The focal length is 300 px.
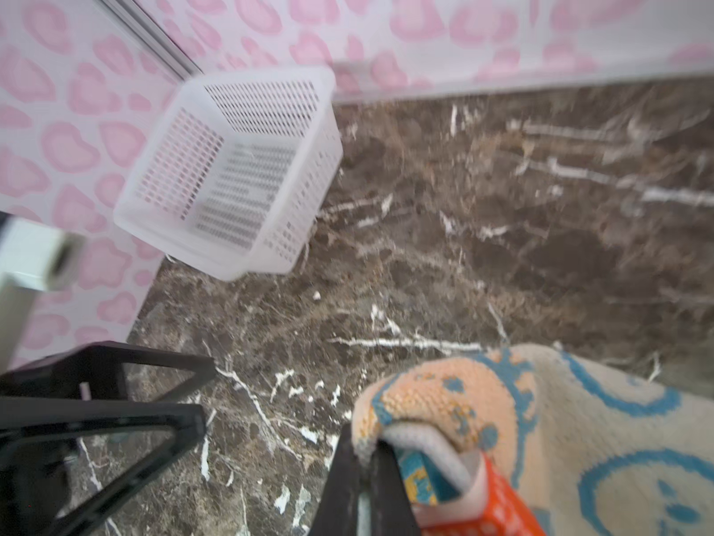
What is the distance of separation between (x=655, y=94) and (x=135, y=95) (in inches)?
29.45

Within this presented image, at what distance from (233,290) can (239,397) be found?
0.148m

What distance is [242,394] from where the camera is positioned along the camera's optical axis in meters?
0.395

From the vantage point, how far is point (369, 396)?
8.6 centimetres

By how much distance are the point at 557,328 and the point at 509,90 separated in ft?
0.878

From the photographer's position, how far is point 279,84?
1.330 feet

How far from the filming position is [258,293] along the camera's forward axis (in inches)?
17.21

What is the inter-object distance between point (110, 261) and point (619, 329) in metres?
0.752

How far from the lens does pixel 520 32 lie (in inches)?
13.17

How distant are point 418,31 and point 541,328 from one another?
0.357 metres

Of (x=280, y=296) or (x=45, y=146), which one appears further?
(x=45, y=146)

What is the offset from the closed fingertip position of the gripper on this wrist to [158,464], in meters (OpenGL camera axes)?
(-0.088, -0.030, -0.039)

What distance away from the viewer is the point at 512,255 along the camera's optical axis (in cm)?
29.9

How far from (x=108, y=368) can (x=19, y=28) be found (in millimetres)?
529

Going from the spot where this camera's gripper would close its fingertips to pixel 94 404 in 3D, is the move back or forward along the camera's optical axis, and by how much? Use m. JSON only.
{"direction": "forward", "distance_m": 0.032}

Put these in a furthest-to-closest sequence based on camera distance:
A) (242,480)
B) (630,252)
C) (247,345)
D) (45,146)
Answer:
(45,146) → (247,345) → (242,480) → (630,252)

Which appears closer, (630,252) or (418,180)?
(630,252)

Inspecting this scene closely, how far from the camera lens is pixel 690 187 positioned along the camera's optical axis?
25.2 centimetres

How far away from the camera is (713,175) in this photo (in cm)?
24.7

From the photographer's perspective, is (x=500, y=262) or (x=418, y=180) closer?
(x=500, y=262)

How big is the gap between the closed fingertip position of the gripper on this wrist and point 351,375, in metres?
0.249

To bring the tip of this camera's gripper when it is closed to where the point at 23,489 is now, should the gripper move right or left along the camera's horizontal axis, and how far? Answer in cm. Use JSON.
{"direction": "left", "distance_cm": 12.5}

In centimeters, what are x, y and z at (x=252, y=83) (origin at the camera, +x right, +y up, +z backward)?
(-14.9, 24.8, -43.4)

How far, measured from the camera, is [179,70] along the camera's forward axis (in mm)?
575

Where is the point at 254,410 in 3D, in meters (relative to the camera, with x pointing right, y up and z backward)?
(-0.129, -0.168, -0.378)

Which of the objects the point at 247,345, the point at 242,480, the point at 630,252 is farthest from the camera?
the point at 247,345

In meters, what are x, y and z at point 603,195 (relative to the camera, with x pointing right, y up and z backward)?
(0.233, 0.063, -0.279)
